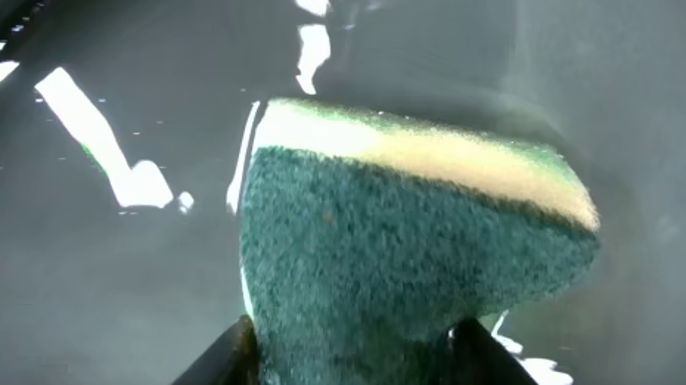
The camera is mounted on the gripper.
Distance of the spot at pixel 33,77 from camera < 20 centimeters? Yes
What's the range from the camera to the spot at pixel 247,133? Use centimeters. 9.5 centimeters
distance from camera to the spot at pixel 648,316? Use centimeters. 9.9 centimeters
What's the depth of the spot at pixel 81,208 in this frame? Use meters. 0.104 meters
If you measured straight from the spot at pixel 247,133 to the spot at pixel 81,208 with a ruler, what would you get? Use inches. 1.6 inches
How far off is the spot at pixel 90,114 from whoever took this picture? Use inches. 3.8 inches
